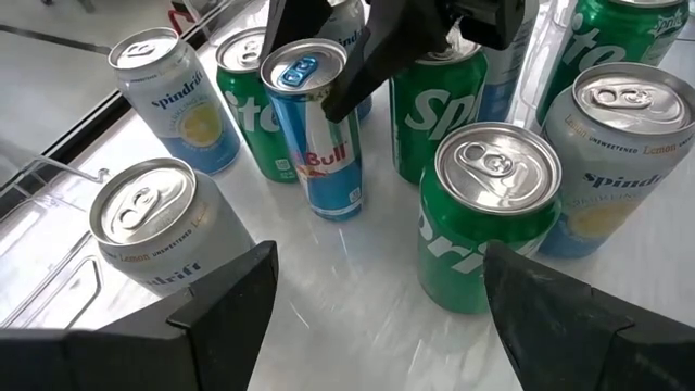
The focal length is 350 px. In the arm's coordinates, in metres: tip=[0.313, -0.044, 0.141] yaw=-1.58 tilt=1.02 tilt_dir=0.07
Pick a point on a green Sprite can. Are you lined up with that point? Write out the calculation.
Green Sprite can: at (484, 217)
Where the gripper would land if it went straight down: (395, 372)
Gap right in the image ≈ 0.045 m
Gap up in the image ≈ 0.034 m
Image right, in the arm's axes = (cos(yaw), sin(yaw)) = (cos(-1.58), sin(-1.58)) = (-0.009, -1.000)
Image up, in the arm's axes = (-sin(yaw), cos(yaw)) = (1.000, -0.009)
Move = gap right × image right + gap up × image up = 0.045 × (-0.009, -1.000) + 0.034 × (1.000, -0.009) = (0.034, -0.045) m
Target = tip + move = (0.313, -0.044) + (0.034, -0.045) = (0.347, -0.089) m
Distance to move = √(0.034² + (-0.045)²) = 0.056 m
Lined up (within 0.02 m)? 0.056 ≥ 0.02, so no
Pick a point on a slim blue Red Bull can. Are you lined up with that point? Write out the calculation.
Slim blue Red Bull can: at (315, 129)
Where the gripper would land if it went straight down: (395, 372)
Gap right in the image ≈ -0.038 m
Gap up in the image ≈ 0.118 m
Image right, in the arm's axes = (cos(yaw), sin(yaw)) = (cos(-1.58), sin(-1.58)) = (-0.009, -1.000)
Image up, in the arm's axes = (-sin(yaw), cos(yaw)) = (1.000, -0.009)
Move = gap right × image right + gap up × image up = -0.038 × (-0.009, -1.000) + 0.118 × (1.000, -0.009) = (0.118, 0.037) m
Target = tip + move = (0.313, -0.044) + (0.118, 0.037) = (0.431, -0.007) m
Distance to move = √(0.118² + 0.037²) = 0.124 m
Lined up (within 0.02 m)? 0.124 ≥ 0.02, so no
